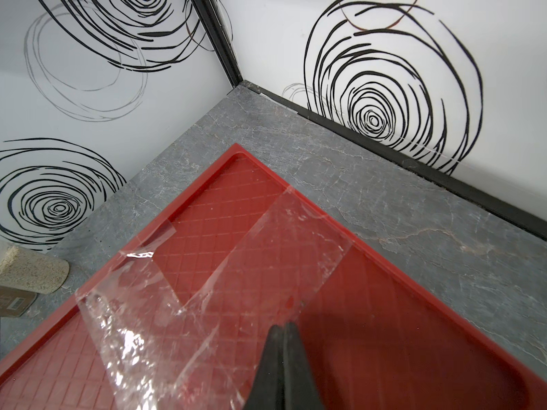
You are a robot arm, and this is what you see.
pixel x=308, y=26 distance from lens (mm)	383
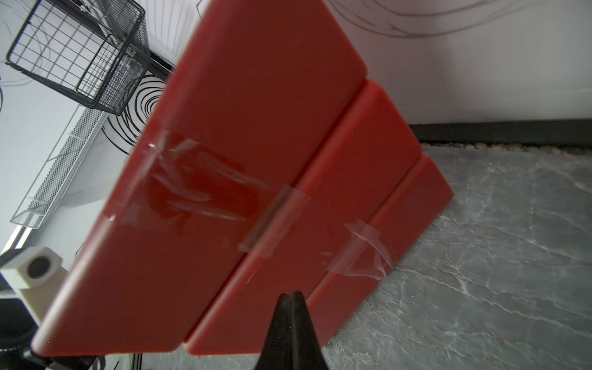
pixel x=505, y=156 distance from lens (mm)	176
